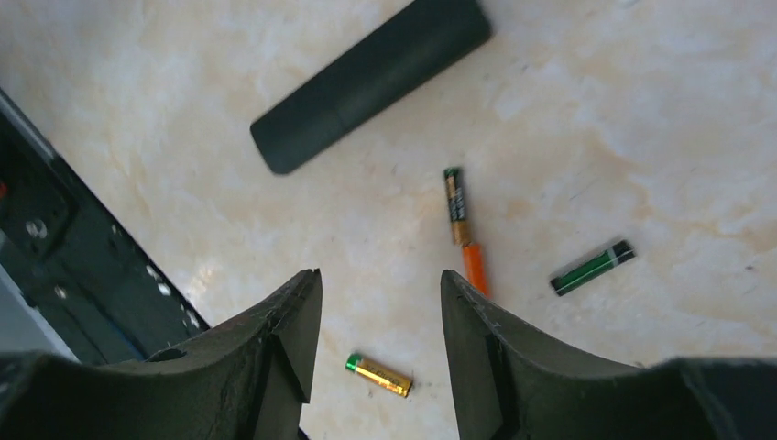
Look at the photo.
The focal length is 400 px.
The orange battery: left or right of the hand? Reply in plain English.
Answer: The orange battery is positioned to the gripper's right.
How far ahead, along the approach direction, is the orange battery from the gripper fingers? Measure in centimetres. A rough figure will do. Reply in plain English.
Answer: To be level with the orange battery, the gripper must still advance 5 centimeters.
